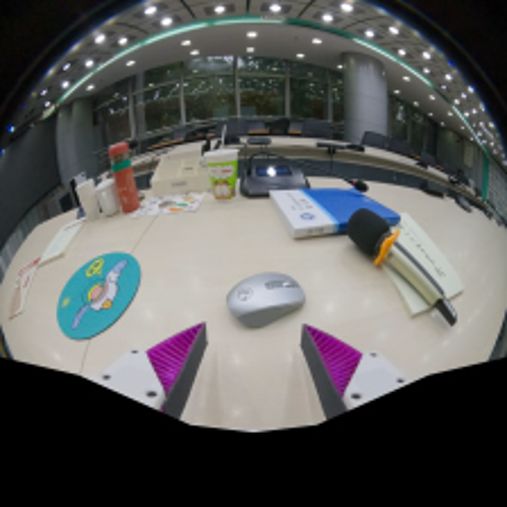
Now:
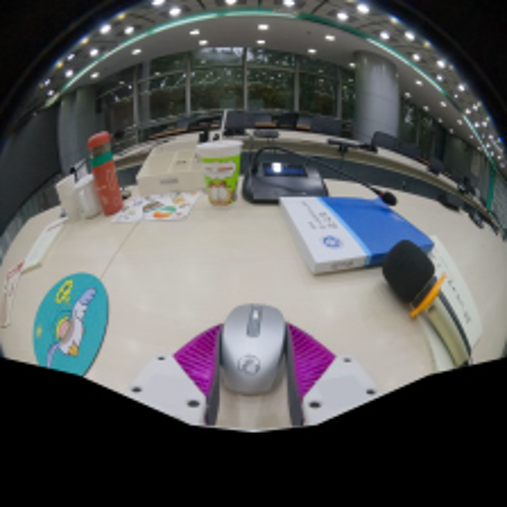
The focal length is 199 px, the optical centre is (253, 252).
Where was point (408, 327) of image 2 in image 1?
[374, 273]
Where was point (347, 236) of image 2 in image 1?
[319, 212]
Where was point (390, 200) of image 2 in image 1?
[361, 187]
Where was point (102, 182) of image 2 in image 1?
[123, 184]
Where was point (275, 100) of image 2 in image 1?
[267, 106]
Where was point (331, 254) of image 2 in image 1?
[306, 224]
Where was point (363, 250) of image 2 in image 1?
[331, 220]
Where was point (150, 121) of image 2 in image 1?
[146, 132]
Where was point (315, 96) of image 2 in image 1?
[306, 100]
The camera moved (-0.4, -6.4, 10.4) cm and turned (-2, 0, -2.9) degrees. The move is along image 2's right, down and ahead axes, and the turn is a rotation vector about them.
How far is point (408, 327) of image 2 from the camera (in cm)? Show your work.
Same point in image 1: (374, 273)
Lens distortion: too large to triangulate
Estimated depth ≈ 18.6 cm
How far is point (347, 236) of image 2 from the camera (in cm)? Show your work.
Same point in image 1: (319, 212)
Lens distortion: too large to triangulate
Estimated depth ≈ 29.2 cm
